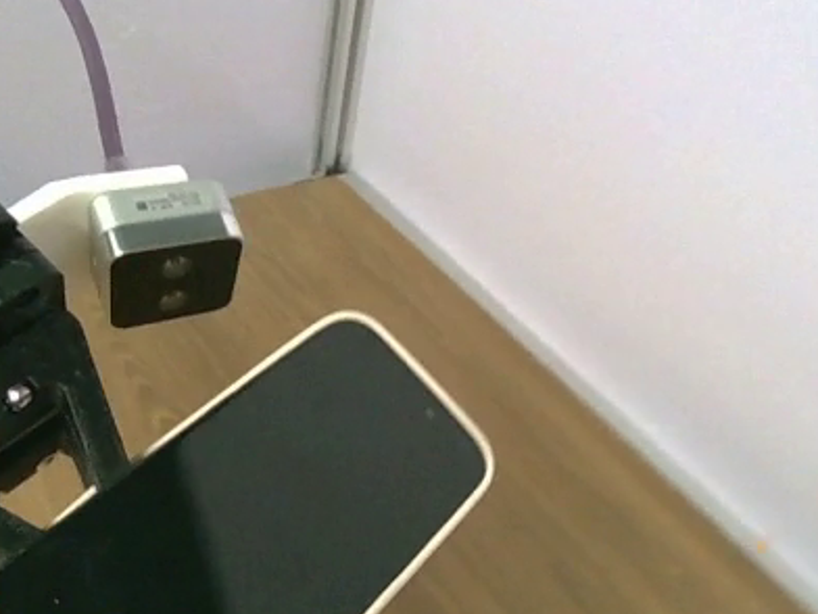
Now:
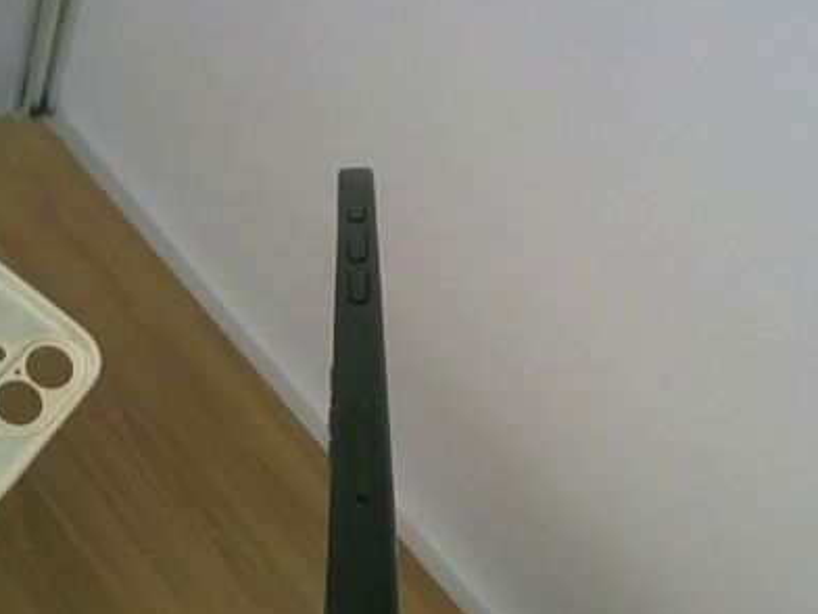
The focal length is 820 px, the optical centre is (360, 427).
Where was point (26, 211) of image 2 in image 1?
[333, 261]
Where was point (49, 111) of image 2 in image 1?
[342, 169]
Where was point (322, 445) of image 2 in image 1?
[649, 460]
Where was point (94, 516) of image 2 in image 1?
hidden
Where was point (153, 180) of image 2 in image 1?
[445, 214]
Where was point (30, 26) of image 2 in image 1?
[321, 93]
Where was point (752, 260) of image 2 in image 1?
out of view
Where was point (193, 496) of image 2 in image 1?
[520, 519]
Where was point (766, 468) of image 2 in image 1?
out of view
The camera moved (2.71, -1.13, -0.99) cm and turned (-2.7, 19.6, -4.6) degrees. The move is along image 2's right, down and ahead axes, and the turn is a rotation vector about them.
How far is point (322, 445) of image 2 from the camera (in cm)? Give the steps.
Same point in image 1: (649, 460)
Lens distortion: small
Corrected for the turn = (649, 460) rotated by (2.7, -19.6, 4.6) degrees = (356, 431)
Disparity in x = 356 - 322 = 34 px
Pixels from centre = 356 - 360 = -4 px
Depth = (focal length * move right - pixels from centre * move ahead) / disparity = (820 * 2.71 - (-4) * (-0.99)) / 34 = (2222.2 - 3.96) / 34 = 2218.24 / 34 = 65.2 cm
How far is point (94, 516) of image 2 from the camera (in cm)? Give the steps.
Same point in image 1: hidden, so can't triangulate
Estimated depth ≈ 50.6 cm
